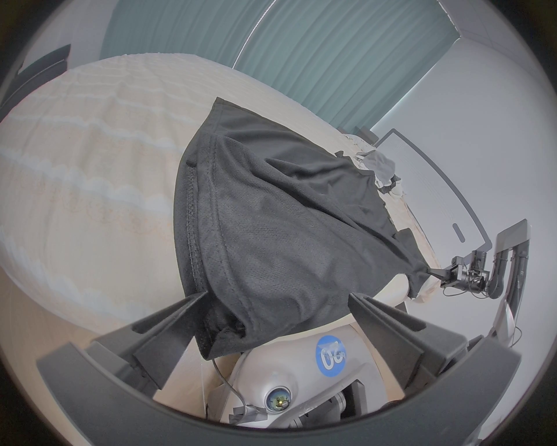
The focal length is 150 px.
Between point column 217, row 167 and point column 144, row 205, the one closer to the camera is point column 144, row 205.
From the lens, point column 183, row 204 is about 103 mm away.
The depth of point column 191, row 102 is 199 mm.
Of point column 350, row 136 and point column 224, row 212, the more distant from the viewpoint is point column 350, row 136.
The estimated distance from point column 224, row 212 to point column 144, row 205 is 62 mm.
